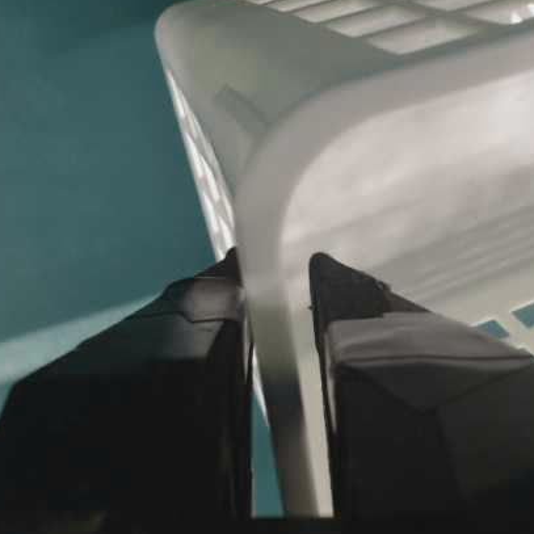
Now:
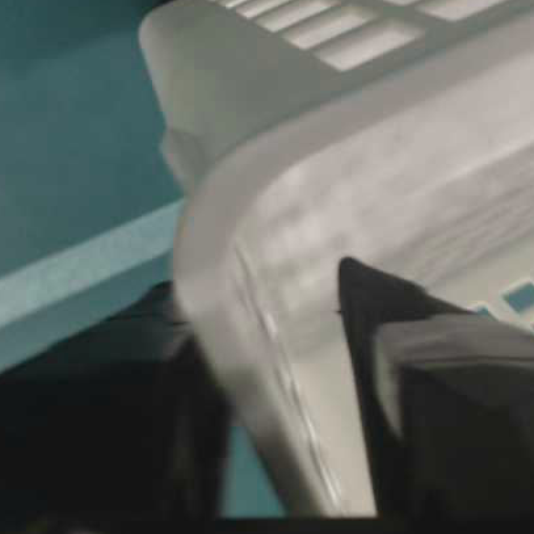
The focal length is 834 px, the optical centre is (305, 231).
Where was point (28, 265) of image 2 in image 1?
[44, 328]
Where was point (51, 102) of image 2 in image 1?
[88, 191]
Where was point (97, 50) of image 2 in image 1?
[136, 151]
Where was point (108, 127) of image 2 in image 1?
[134, 216]
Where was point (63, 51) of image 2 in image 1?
[106, 149]
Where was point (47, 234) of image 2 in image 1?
[66, 302]
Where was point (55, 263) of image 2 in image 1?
[68, 328]
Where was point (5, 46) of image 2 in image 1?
[57, 140]
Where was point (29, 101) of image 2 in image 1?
[69, 188]
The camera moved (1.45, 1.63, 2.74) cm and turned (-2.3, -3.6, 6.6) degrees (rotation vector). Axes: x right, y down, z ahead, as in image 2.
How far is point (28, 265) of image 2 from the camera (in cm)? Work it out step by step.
Same point in image 1: (44, 328)
Lens distortion: small
Without the rotation = (44, 328) rotated by (2.3, 3.6, -6.6) degrees = (112, 319)
Shift in x = 112 - 28 = 84 px
Pixels from centre = 112 - 305 = -193 px
Depth = (focal length · move right - pixels from centre · move ahead) / shift = (834 · 1.45 - (-193) · 2.74) / 84 = (1209.3 - (-528.82)) / 84 = 1738.12 / 84 = 20.7 cm
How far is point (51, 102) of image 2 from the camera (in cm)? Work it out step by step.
Same point in image 1: (88, 191)
Lens distortion: small
Without the rotation = (88, 191) rotated by (2.3, 3.6, -6.6) degrees = (138, 180)
Shift in x = 138 - 51 = 87 px
Pixels from centre = 138 - 305 = -167 px
Depth = (focal length · move right - pixels from centre · move ahead) / shift = (834 · 1.45 - (-167) · 2.74) / 87 = (1209.3 - (-457.58)) / 87 = 1666.88 / 87 = 19.2 cm
